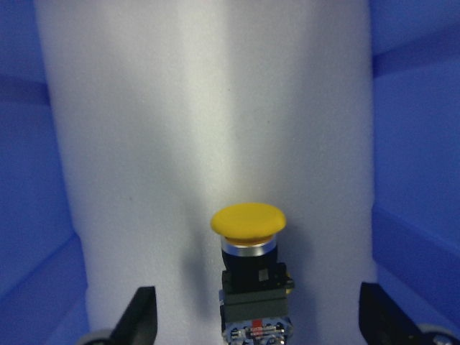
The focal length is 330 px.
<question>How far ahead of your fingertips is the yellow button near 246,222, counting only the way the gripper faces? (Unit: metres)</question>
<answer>0.013</answer>
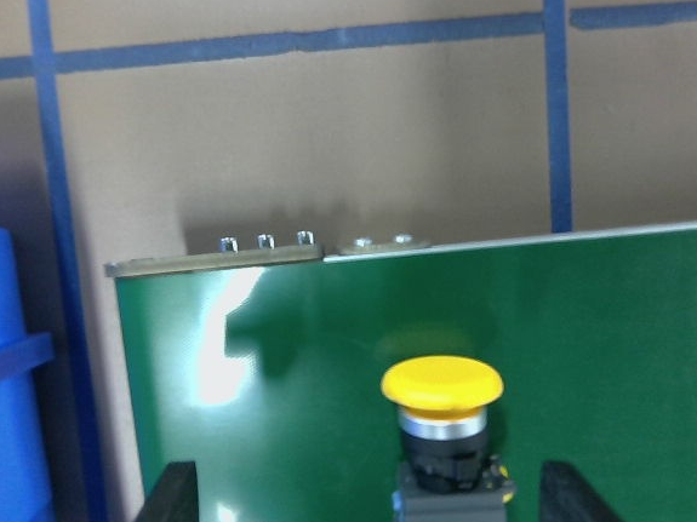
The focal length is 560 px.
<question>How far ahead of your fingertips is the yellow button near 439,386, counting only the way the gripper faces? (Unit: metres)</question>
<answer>0.042</answer>
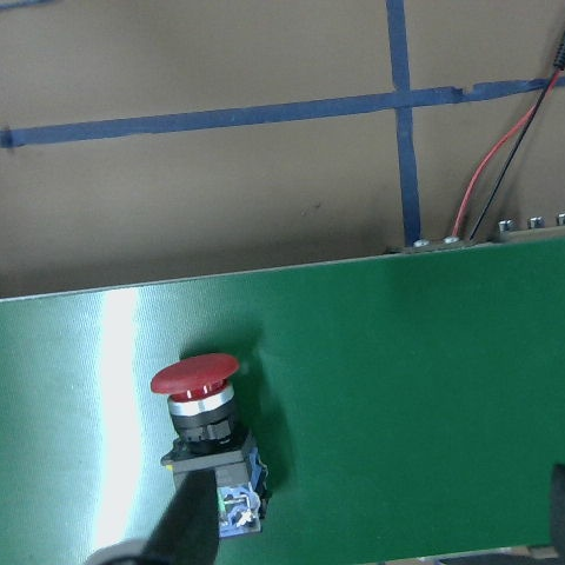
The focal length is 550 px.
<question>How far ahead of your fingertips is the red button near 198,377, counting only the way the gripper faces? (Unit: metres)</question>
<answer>0.085</answer>
